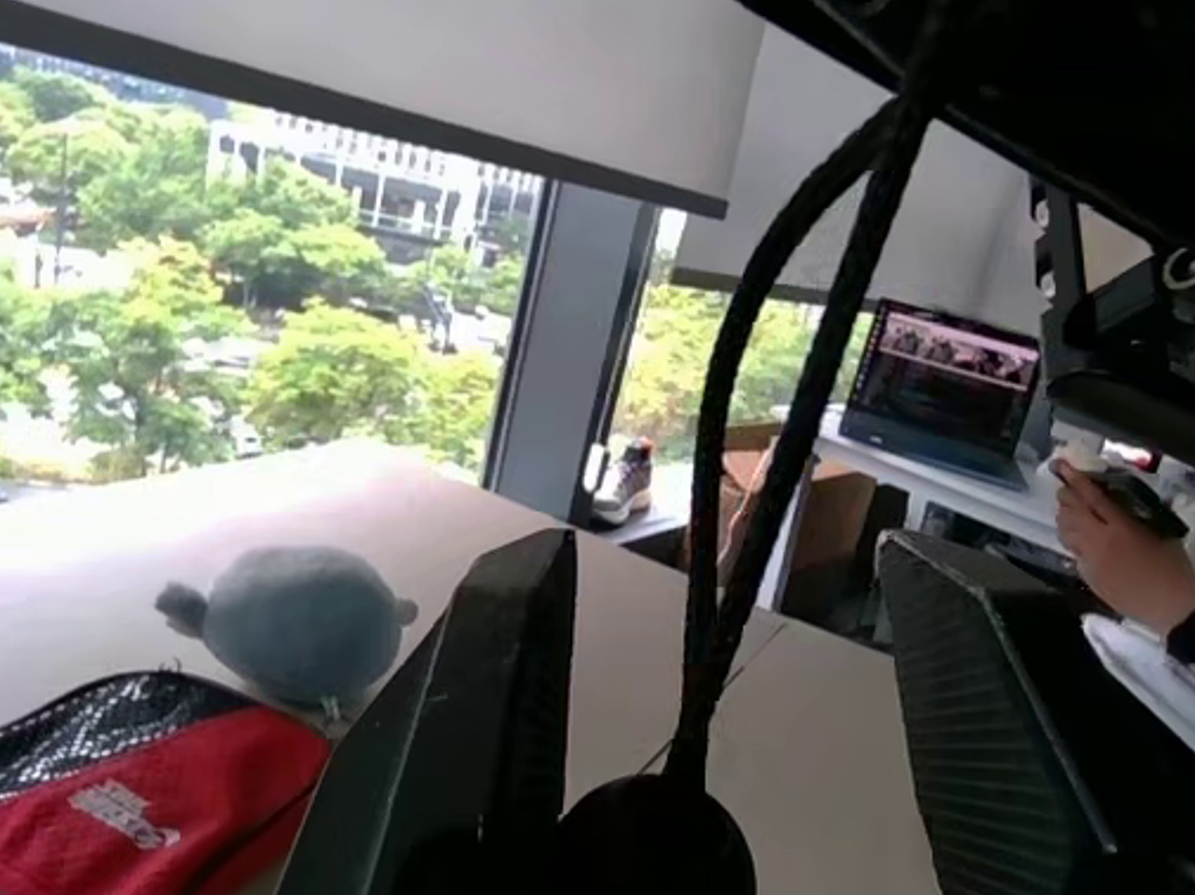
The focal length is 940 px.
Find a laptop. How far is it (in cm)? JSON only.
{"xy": [947, 384], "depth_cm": 102.2}
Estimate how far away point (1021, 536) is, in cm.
94.2
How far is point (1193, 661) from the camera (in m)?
0.710
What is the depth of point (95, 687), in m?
0.340
